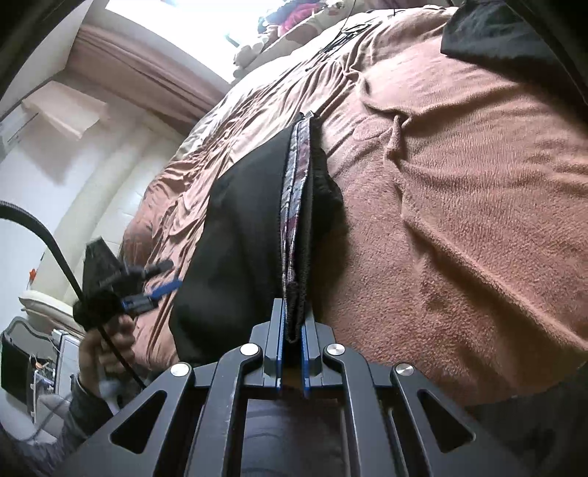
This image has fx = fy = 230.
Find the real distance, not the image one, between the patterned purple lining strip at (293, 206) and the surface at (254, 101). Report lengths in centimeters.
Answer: 87.1 cm
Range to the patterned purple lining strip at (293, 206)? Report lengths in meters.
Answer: 0.141 m
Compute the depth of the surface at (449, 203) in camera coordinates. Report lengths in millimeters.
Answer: 120 mm
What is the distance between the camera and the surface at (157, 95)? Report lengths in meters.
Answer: 1.242 m
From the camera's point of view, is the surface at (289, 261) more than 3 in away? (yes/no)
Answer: yes
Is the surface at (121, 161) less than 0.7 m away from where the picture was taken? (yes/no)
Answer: no
